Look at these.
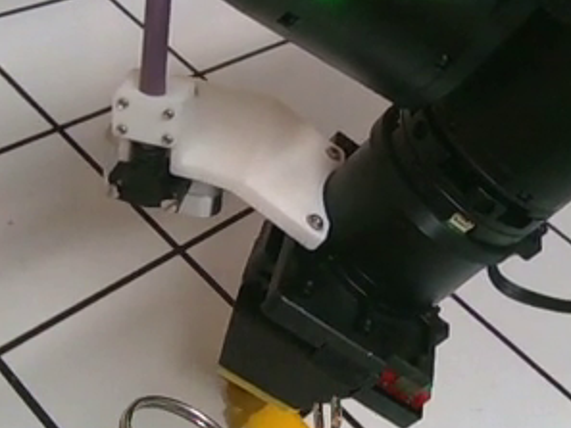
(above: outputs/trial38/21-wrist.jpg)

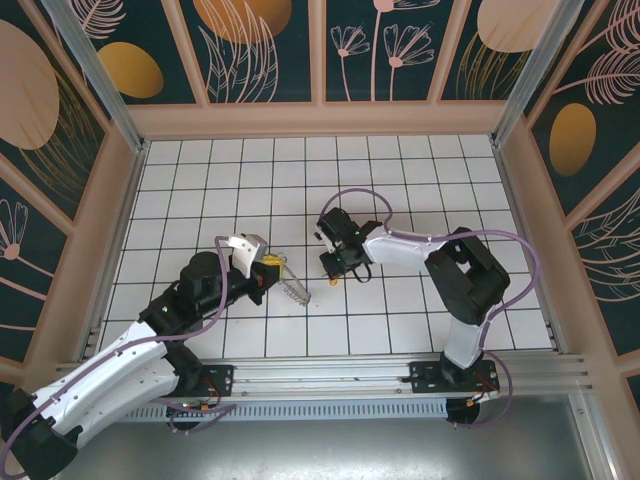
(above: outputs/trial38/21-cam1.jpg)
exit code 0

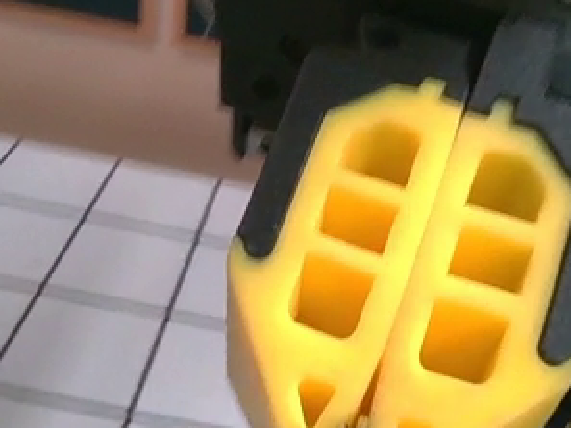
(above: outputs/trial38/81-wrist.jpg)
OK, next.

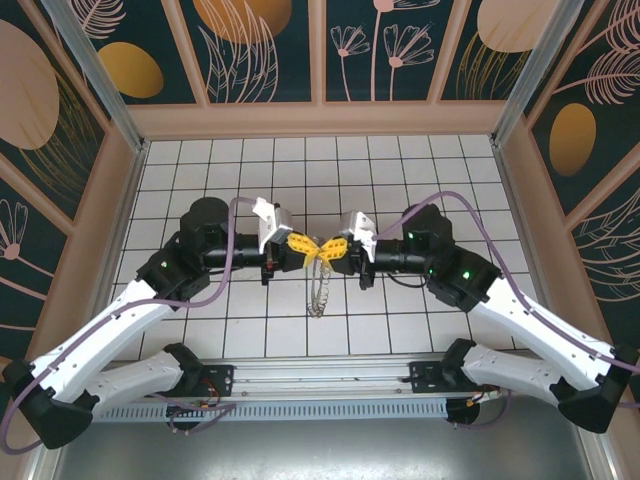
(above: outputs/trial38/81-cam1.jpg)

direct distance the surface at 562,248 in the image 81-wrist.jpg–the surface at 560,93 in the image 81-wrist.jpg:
0.026 m.
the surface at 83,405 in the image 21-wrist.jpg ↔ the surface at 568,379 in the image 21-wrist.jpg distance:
0.236 m.
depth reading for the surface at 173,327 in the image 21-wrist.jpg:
0.343 m.
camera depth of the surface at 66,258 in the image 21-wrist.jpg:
0.354 m.
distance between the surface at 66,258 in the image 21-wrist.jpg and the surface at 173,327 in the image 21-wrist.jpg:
0.060 m.
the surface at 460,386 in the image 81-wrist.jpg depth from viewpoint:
0.099 m.
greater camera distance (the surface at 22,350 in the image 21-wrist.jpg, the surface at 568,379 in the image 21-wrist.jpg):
The surface at 568,379 in the image 21-wrist.jpg.
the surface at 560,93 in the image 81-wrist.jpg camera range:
0.116 m.
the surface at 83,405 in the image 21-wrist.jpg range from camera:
0.307 m.
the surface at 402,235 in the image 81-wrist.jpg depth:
0.107 m.
